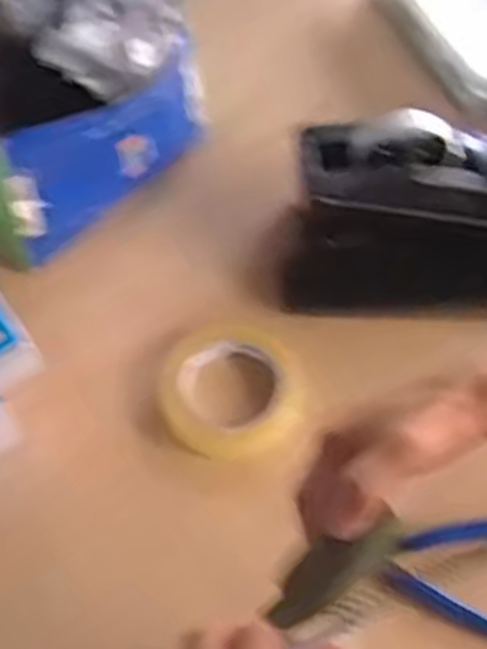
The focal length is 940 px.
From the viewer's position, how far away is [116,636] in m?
0.778

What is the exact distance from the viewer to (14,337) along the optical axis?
0.642m

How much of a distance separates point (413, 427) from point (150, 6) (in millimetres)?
496

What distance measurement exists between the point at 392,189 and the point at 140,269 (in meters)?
0.223

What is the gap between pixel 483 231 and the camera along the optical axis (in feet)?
2.563

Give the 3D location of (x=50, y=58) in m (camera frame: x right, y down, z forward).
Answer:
(-0.155, -0.215, 0.756)

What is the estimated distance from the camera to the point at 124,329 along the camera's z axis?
0.788 metres

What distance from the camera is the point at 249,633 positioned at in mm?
409

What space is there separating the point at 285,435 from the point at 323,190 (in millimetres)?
201

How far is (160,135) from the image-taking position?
2.602ft

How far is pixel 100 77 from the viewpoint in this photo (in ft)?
2.456

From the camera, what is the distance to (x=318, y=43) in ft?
3.300

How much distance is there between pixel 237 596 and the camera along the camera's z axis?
0.757 metres

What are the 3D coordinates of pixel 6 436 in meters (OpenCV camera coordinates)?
(-0.190, 0.090, 0.765)

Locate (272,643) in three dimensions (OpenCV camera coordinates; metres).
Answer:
(0.013, 0.137, 0.406)
